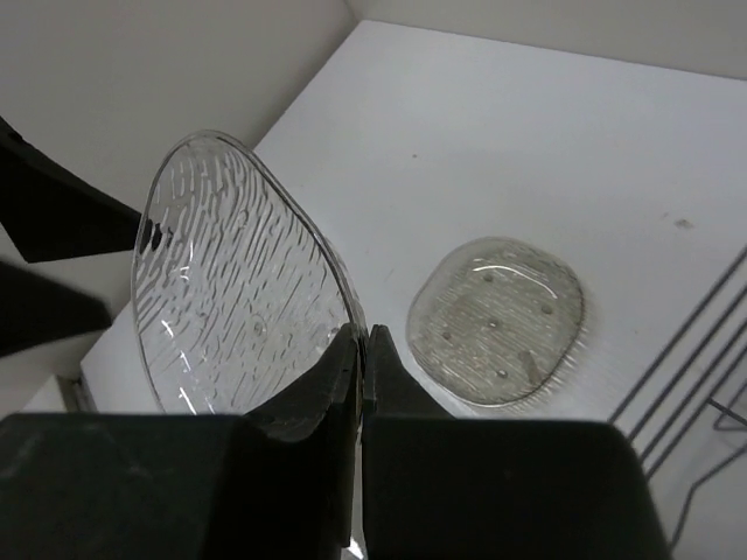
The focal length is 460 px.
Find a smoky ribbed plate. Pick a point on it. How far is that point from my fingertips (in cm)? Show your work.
Where the fingertips would meet: at (365, 335), depth ≈ 14.9 cm
Smoky ribbed plate: at (496, 315), depth ≈ 40.3 cm
Forward = object depth − fingertip depth = 40.3 − 14.9 = 25.4 cm
Right of the fingertips ≈ 10.5 cm
Down from the fingertips ≈ 1.5 cm
Total distance = √(forward² + right² + down²) = √(25.4² + 10.5² + 1.5²) = 27.5 cm
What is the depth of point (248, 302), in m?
0.190
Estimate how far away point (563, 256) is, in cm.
39.7
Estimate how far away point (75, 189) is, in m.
0.226
